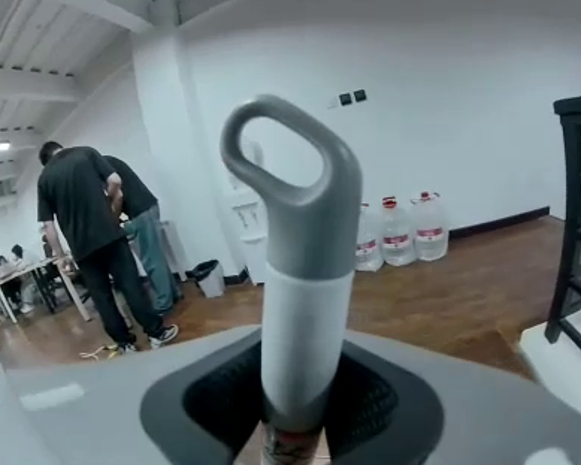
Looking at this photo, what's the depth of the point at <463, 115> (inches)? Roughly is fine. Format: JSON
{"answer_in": 58}
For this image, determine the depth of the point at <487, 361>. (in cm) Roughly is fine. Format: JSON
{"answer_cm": 72}
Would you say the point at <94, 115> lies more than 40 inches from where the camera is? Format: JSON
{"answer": true}
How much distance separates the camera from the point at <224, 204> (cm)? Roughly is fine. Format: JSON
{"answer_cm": 210}
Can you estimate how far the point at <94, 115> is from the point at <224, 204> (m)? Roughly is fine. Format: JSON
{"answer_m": 2.23}
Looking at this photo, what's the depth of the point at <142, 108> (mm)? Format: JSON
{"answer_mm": 1838}
